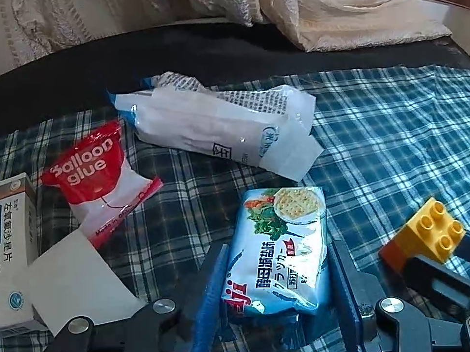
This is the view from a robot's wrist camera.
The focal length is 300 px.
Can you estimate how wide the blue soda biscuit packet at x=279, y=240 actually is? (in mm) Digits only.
36

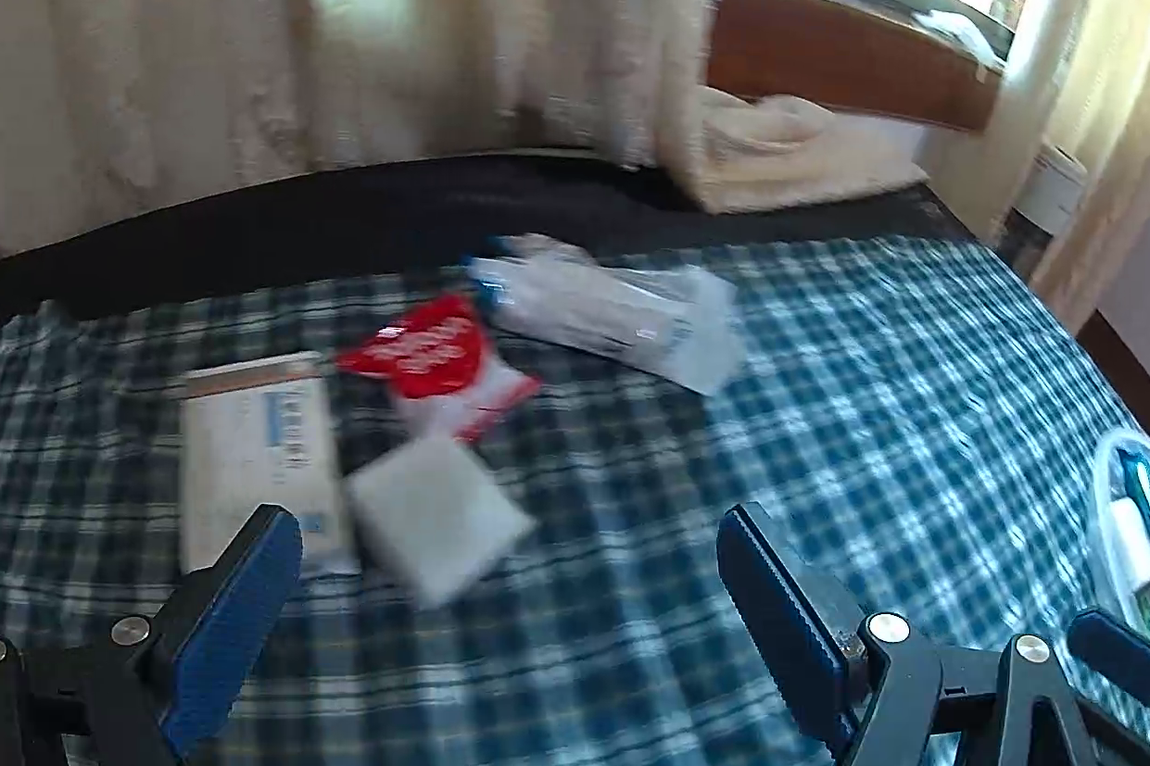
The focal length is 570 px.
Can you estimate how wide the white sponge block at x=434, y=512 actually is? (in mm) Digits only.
54

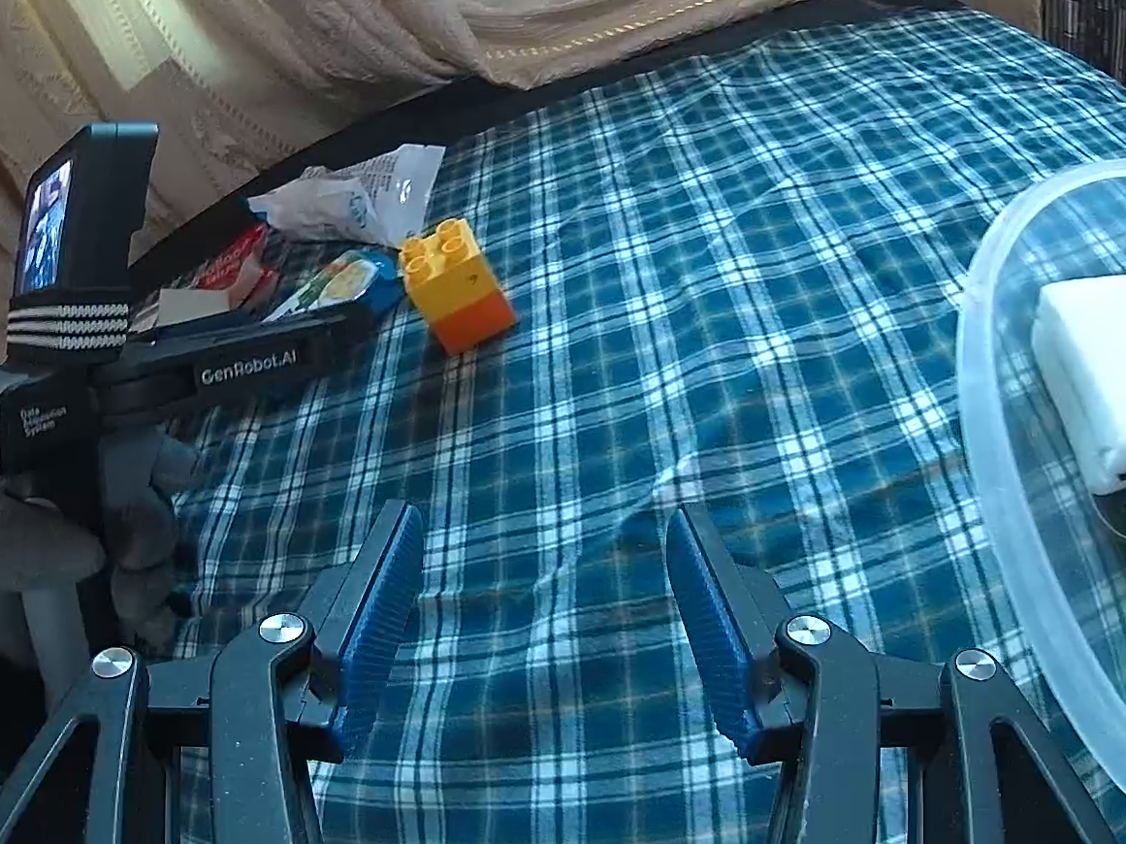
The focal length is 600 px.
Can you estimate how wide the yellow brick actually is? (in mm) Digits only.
31

